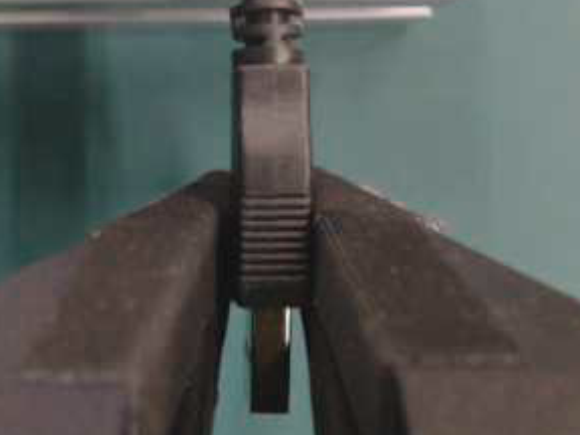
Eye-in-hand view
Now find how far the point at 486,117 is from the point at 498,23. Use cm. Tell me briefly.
I'd say 1.4 cm.

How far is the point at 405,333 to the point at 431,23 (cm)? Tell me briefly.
They're about 10.6 cm apart.

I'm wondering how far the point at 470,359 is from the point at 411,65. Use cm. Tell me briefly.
They're about 10.9 cm apart.

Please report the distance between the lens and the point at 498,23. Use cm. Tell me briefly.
I'd say 18.9 cm.

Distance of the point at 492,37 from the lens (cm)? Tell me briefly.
Approximately 18.9 cm.

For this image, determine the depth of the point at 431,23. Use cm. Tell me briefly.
18.8 cm from the camera.

